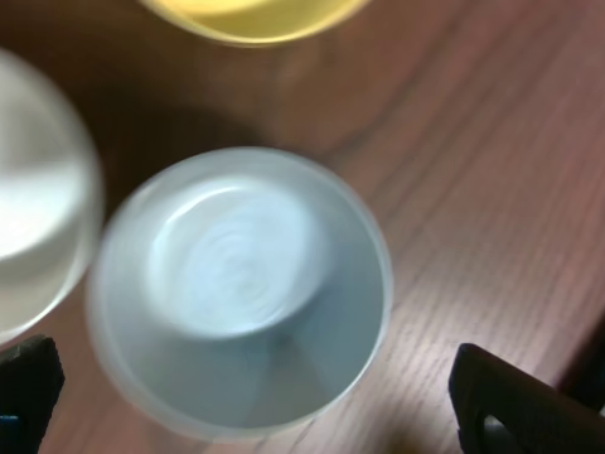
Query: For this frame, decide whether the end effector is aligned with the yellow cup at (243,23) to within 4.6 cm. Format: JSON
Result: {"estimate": false}
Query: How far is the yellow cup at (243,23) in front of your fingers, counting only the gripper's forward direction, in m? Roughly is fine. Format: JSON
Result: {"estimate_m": 0.14}
